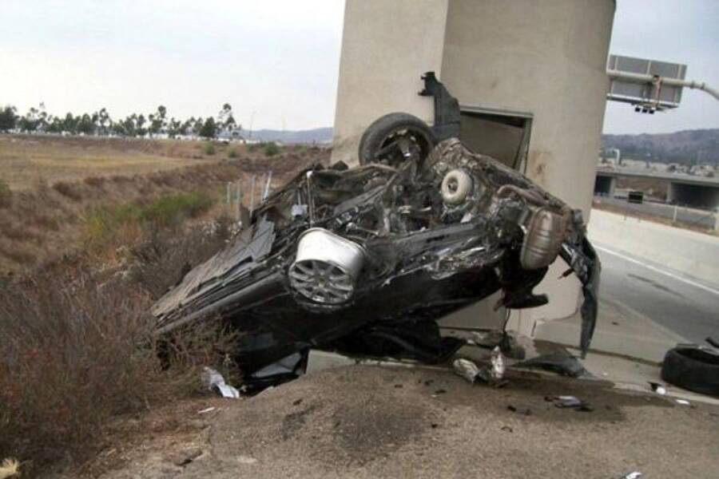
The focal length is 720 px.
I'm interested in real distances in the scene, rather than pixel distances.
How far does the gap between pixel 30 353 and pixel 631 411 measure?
4258mm

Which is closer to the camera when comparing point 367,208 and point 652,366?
point 367,208

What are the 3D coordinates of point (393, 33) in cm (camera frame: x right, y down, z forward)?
(39, -236, 822)

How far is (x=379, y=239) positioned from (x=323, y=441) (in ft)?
5.87

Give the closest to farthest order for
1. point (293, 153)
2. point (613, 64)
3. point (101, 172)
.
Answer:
point (613, 64) < point (101, 172) < point (293, 153)

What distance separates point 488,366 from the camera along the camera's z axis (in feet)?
19.6

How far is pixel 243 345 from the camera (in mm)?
6180

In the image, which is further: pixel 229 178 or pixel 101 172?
pixel 229 178

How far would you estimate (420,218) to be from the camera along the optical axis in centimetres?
582

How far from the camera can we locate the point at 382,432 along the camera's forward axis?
4348 mm

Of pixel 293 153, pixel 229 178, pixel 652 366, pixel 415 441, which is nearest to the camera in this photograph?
pixel 415 441

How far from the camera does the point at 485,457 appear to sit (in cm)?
404

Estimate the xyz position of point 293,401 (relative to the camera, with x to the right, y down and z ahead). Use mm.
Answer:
(-457, 1122, 4965)

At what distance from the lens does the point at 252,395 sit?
6164 mm

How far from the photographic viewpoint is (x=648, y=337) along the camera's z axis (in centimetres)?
941

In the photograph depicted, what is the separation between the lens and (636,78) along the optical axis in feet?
70.8

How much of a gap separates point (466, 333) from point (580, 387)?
2273 mm

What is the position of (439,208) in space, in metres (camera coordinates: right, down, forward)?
(0.65, -0.25, 5.80)

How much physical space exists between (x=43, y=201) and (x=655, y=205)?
50.9m

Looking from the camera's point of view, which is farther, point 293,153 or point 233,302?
point 293,153

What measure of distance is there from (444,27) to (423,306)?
3775 millimetres

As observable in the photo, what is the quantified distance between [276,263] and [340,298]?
725 millimetres

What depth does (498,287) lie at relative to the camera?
19.5 ft
